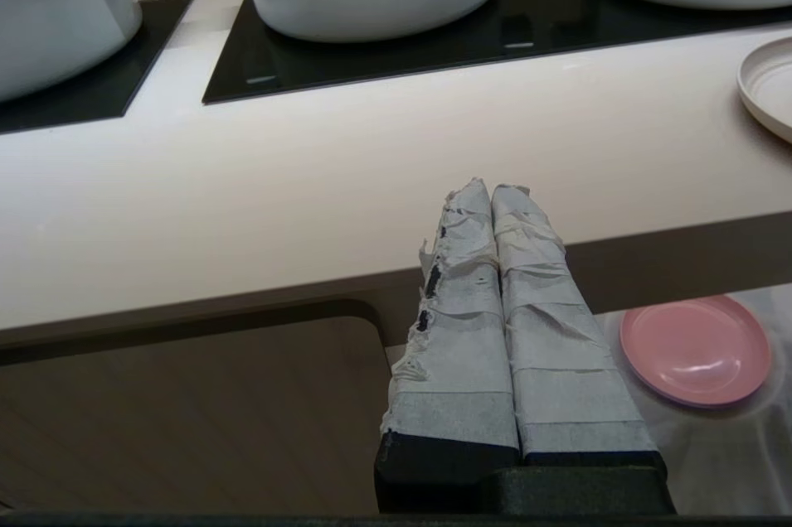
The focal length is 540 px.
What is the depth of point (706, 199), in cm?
38.0
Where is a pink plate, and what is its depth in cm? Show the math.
Pixel: (697, 350)
Endpoints: (631, 364), (768, 343)
Apparent span = sqrt((768 - 631)^2 + (364 - 343)^2) = 139 px
Real span: about 18.8 cm
Distance from the camera = focal length * real span / apparent span = 540 * 18.8 / 139 = 73.0 cm
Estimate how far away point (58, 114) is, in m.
0.563
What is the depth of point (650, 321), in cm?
77.8
